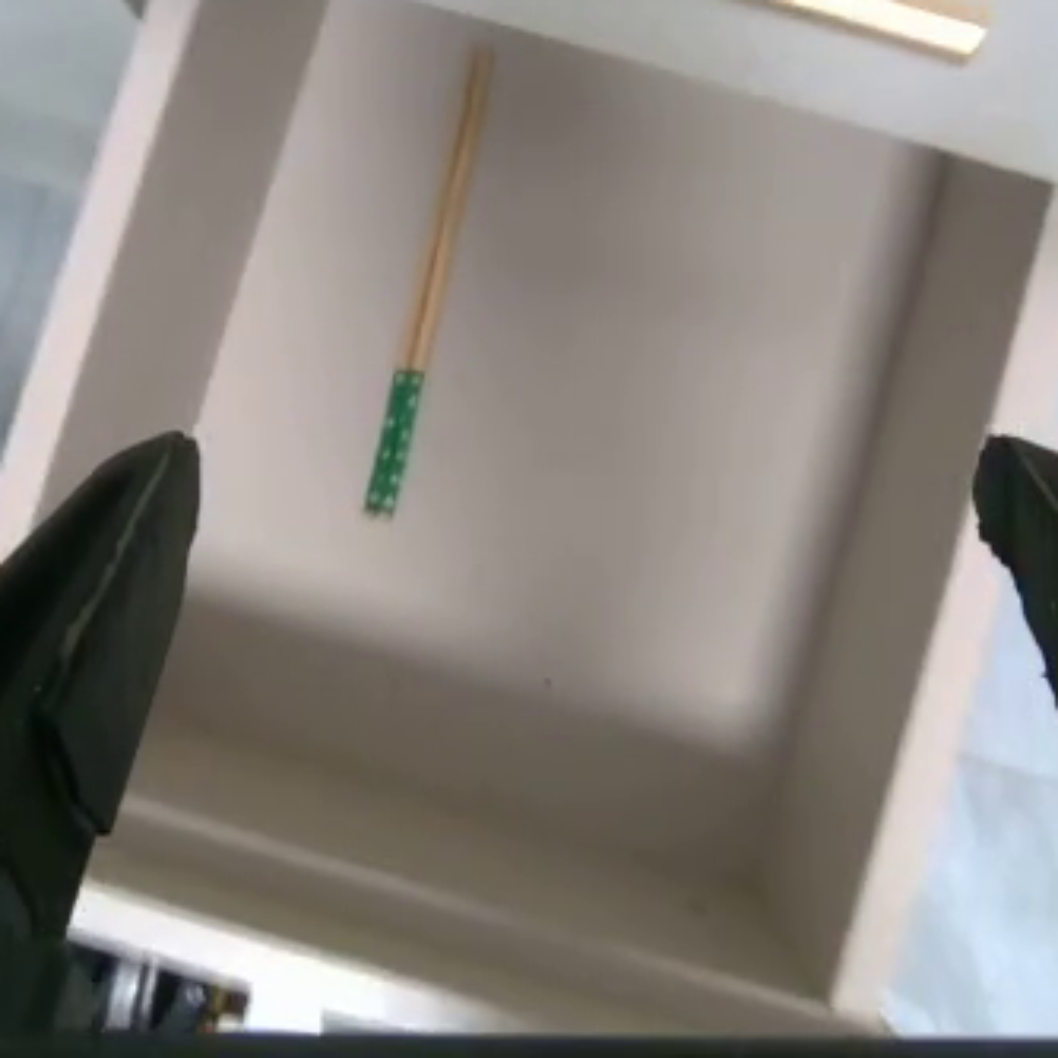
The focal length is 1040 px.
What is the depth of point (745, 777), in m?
0.52
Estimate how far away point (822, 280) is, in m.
0.53
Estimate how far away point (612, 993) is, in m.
0.38
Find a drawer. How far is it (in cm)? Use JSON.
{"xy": [546, 758], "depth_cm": 51.8}
